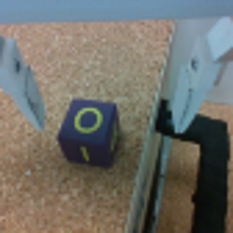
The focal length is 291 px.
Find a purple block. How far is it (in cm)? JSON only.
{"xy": [87, 134], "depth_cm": 19.5}
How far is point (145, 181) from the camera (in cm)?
31.3
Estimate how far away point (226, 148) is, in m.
0.29
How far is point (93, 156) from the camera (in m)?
0.21
